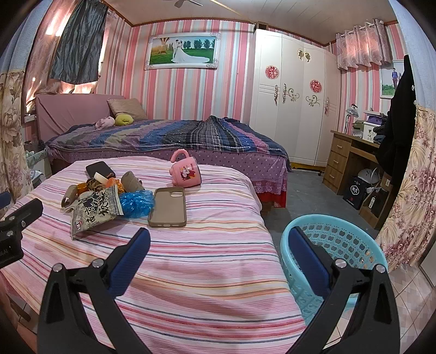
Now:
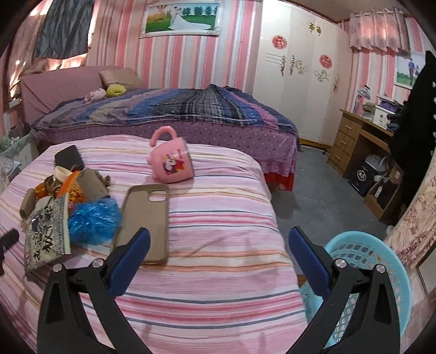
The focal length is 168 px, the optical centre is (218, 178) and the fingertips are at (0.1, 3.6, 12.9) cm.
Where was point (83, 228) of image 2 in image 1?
[128, 206]
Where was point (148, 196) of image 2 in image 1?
[170, 194]
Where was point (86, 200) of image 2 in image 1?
[129, 191]
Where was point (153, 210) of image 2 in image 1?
[174, 201]
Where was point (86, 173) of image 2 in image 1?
[129, 174]
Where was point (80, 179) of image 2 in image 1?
[124, 178]
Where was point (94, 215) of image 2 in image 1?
[137, 197]
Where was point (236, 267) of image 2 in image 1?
[229, 228]
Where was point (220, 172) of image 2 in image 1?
[218, 181]
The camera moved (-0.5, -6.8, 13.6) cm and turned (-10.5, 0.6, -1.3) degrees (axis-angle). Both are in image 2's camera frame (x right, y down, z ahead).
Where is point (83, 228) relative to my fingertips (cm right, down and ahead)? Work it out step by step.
In image 1: (128, 206)
Lens distortion: too large to triangulate
Depth by eye ≈ 15.3 cm
Right of the camera ≈ -16.8 cm
Down from the camera ≈ 6.2 cm
Offset = (right, down, depth) - fingertips = (-16.8, 6.2, 15.3) - (0.1, 3.6, 12.9) = (-16.9, 2.6, 2.4) cm
Between the fingers? no
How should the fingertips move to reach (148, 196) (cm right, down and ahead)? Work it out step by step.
In image 1: (170, 194)
Lens distortion: small
With the camera's turn undone = (170, 194) rotated by (10.5, -0.6, 1.3) degrees = (168, 162)
Shift in y = 162 - 196 = -34 px
Pixels from centre = 162 - 178 = -16 px
Depth = (focal length * move down - pixels from centre * move ahead) / shift = (168 * (-6.8) - (-16) * 13.6) / (-34) = (-1142.4 - (-217.6)) / (-34) = -924.8 / (-34) = 27.2 cm
Right of the camera ≈ -12.0 cm
Down from the camera ≈ 3.0 cm
Offset = (right, down, depth) - fingertips = (-12.0, 3.0, 27.2) - (0.1, 3.6, 12.9) = (-12.1, -0.6, 14.3) cm
Between the fingers? no
